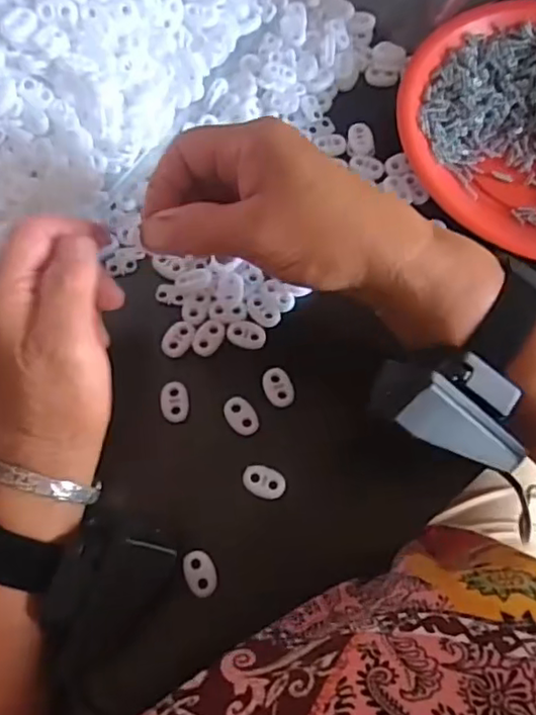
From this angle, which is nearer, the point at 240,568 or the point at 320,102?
the point at 240,568

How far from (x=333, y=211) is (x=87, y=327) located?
115mm

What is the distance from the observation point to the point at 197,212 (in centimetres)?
27.5

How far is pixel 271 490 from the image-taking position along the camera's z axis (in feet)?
1.099

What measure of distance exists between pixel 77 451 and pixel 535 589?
0.188 meters

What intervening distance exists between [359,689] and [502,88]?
14.47 inches

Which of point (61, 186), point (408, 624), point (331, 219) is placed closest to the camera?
point (408, 624)

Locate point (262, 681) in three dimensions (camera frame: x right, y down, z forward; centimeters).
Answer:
(-0.2, 11.5, 22.5)

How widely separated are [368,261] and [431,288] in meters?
0.029

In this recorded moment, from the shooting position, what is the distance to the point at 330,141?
1.321ft

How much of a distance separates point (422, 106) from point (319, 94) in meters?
0.067

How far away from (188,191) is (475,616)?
8.51 inches

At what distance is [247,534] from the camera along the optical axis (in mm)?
371

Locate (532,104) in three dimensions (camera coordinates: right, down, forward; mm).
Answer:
(172, -164, 404)

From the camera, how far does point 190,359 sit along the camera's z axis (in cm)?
36.3

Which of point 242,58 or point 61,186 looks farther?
point 242,58

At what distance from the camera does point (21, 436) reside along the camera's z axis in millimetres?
263

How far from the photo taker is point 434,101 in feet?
1.304

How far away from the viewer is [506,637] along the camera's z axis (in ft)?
0.655

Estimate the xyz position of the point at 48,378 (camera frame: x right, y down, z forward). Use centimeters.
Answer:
(-9.1, 0.9, 25.4)

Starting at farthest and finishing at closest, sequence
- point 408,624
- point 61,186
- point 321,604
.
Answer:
point 61,186 > point 321,604 > point 408,624

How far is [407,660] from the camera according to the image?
20.7cm

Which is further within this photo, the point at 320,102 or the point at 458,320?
the point at 320,102
